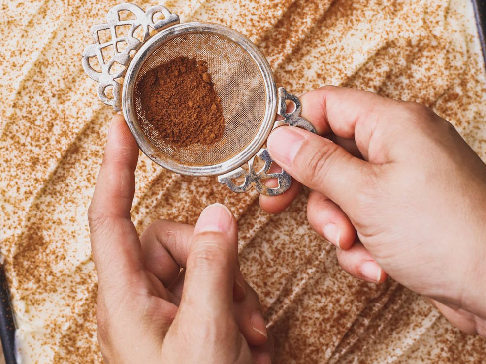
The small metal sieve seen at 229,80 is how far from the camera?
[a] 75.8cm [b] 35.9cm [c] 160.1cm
b
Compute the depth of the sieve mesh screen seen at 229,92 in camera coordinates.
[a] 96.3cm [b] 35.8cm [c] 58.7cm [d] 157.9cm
b
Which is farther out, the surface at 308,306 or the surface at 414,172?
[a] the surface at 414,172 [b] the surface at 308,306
b
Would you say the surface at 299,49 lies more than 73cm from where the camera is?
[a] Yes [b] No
b
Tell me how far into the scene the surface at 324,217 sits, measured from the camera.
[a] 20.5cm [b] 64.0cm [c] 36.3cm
c
